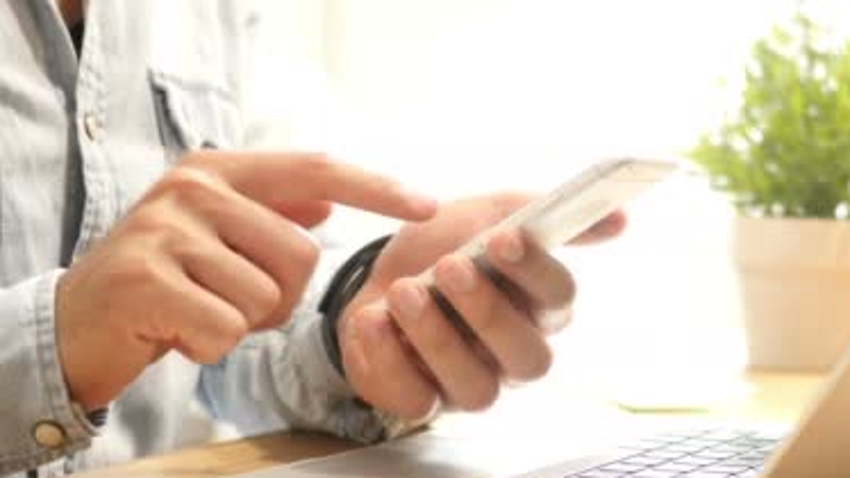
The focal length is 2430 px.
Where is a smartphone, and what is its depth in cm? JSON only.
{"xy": [576, 203], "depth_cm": 108.6}
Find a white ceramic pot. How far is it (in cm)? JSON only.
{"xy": [810, 285], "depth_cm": 187.0}
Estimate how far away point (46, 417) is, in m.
1.167
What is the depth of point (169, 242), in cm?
110.1
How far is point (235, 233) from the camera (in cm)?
111.2
